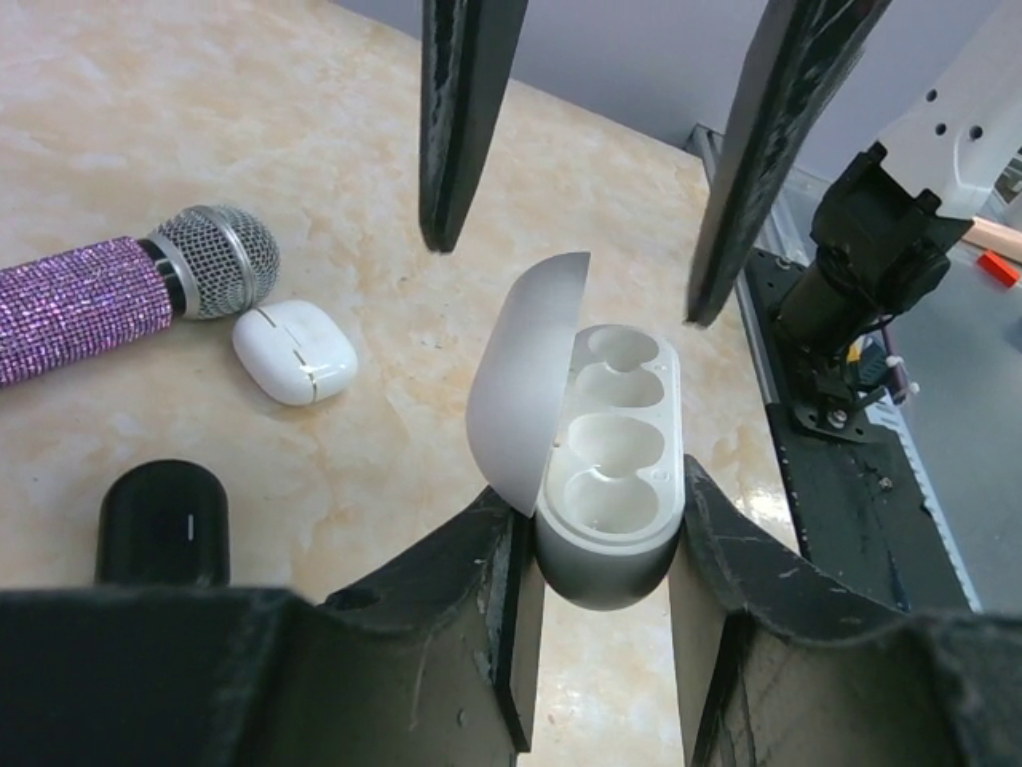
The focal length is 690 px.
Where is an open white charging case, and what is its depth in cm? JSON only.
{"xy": [606, 480], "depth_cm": 11.2}
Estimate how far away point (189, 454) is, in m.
0.280
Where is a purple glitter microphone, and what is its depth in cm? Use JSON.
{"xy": [75, 312], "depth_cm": 26.0}
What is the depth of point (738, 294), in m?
0.553
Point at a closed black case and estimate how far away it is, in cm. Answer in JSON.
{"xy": [163, 520], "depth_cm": 23.8}
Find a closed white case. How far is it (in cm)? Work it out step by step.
Location: (296, 352)
Opposite edges: (259, 305), (328, 397)
Size in the image = √((328 - 259)² + (397 - 305)²) = 115 px
Real size ≈ 5.4 cm
Distance from the camera = focal length × real size / size in the image = 690 × 5.4 / 115 = 32.4 cm
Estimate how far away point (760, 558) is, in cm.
9.5
